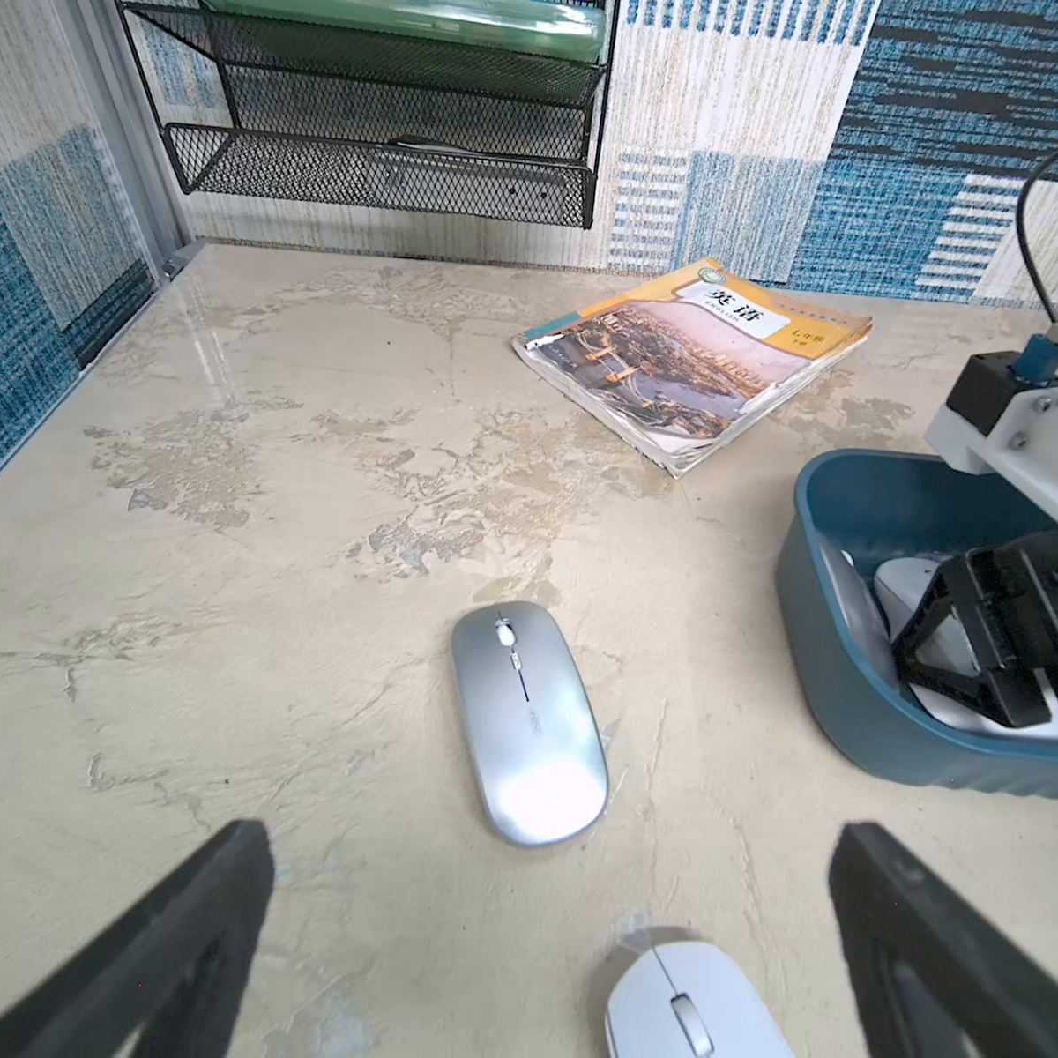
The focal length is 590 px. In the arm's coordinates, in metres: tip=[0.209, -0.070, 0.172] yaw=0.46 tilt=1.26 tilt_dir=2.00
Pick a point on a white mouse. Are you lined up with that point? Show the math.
White mouse: pixel (689, 1008)
Going straight down, the gripper lands at: (516, 1009)
Offset right in the picture ≈ 0.056 m
Offset up in the picture ≈ -0.001 m
Picture right, in the arm's axes = (cos(yaw), sin(yaw)) = (cos(0.46), sin(0.46)) = (0.896, 0.444)
Picture up, in the arm's axes = (-sin(yaw), cos(yaw)) = (-0.444, 0.896)
Move = offset right * picture right + offset up * picture up = 0.056 * (0.896, 0.444) + (-0.001) * (-0.444, 0.896) = (0.051, 0.024) m
Goal = tip + move = (0.209, -0.070) + (0.051, 0.024) = (0.260, -0.046) m
Length of the move = sqrt(0.051^2 + 0.024^2) = 0.056 m
Lined up (within 0.02 m)? 0.056 >= 0.02, so no
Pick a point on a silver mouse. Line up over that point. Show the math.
Silver mouse: pixel (530, 725)
Going straight down, the gripper lands at: (516, 1009)
Offset right in the picture ≈ 0.000 m
Offset up in the picture ≈ 0.087 m
Picture right, in the arm's axes = (cos(yaw), sin(yaw)) = (cos(0.46), sin(0.46)) = (0.896, 0.444)
Picture up, in the arm's axes = (-sin(yaw), cos(yaw)) = (-0.444, 0.896)
Move = offset right * picture right + offset up * picture up = 0.000 * (0.896, 0.444) + 0.087 * (-0.444, 0.896) = (-0.039, 0.078) m
Goal = tip + move = (0.209, -0.070) + (-0.039, 0.078) = (0.170, 0.008) m
Length of the move = sqrt((-0.039)^2 + 0.078^2) = 0.087 m
Lined up already (within 0.02 m)? 0.087 >= 0.02, so no
